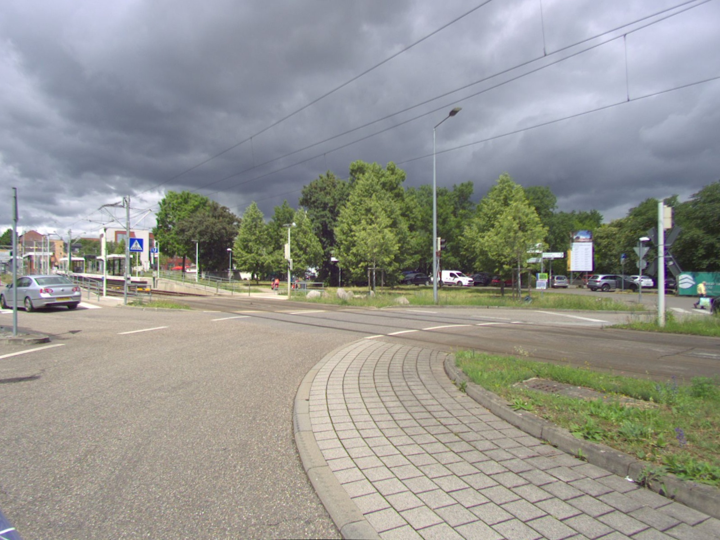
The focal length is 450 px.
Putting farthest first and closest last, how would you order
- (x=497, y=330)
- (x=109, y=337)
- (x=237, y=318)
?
(x=237, y=318) → (x=497, y=330) → (x=109, y=337)

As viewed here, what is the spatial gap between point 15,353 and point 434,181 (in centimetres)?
1734

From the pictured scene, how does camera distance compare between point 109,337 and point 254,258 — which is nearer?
point 109,337

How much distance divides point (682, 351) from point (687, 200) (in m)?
38.0

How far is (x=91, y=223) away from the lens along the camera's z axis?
35437 millimetres

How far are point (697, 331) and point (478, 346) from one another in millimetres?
6026

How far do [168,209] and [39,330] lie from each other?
2288 inches

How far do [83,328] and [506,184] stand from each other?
27.6 metres

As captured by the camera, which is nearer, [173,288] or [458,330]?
[458,330]

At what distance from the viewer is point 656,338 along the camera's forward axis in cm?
1077

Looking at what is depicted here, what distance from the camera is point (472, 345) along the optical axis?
9.07 metres

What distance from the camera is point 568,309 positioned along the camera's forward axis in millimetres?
21517

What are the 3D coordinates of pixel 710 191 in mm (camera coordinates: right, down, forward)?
(27736, -6084, 37972)

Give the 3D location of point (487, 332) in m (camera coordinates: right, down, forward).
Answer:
(3.10, 1.49, 11.29)

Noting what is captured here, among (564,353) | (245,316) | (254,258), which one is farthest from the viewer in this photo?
(254,258)

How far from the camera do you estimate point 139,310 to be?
681 inches

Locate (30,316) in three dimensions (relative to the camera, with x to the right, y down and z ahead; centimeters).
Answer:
(-1204, 166, 1550)

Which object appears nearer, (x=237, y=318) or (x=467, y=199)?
(x=237, y=318)

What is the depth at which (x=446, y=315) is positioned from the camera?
1740cm

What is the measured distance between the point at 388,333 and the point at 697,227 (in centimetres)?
3776

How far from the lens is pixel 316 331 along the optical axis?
11094 mm

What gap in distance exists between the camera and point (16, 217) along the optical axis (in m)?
9.59

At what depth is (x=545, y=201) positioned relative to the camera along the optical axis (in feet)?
167
